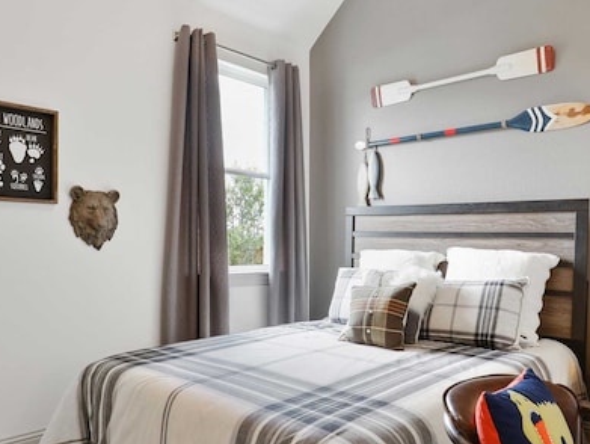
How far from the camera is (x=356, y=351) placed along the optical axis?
95.4 inches

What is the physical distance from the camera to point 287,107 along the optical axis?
3.89 m

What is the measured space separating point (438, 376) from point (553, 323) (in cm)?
118

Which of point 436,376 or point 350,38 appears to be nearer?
point 436,376

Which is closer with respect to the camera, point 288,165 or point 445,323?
point 445,323

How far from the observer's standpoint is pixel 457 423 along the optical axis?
120cm

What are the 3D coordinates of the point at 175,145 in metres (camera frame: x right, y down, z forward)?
(-0.74, -0.47, 3.27)

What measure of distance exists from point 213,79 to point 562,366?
102 inches

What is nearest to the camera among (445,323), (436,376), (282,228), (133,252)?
(436,376)

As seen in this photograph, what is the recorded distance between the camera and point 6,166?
104 inches

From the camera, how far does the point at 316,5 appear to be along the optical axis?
3.99 m

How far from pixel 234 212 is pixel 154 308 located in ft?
3.04

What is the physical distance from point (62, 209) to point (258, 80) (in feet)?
5.85

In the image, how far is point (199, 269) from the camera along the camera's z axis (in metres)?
3.33

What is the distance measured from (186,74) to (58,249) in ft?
4.30

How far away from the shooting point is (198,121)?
11.0ft

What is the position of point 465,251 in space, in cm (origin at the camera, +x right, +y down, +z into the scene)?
(99, 17, 307)

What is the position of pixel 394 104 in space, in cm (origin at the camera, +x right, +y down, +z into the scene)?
(70, -82, 375)

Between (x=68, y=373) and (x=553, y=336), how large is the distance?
2650 millimetres

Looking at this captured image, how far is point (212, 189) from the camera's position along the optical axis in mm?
3413

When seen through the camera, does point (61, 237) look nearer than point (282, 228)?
Yes

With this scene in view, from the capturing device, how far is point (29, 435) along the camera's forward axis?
106 inches

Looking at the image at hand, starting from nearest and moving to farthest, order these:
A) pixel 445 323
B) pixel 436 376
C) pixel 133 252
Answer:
pixel 436 376 → pixel 445 323 → pixel 133 252
